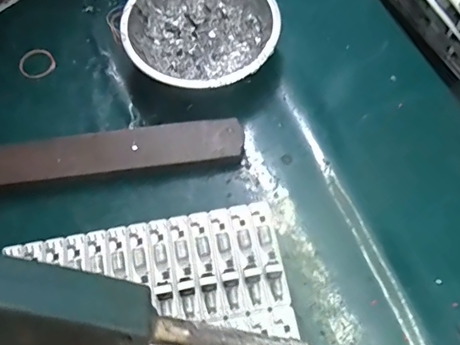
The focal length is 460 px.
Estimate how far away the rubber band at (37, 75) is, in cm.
39.8
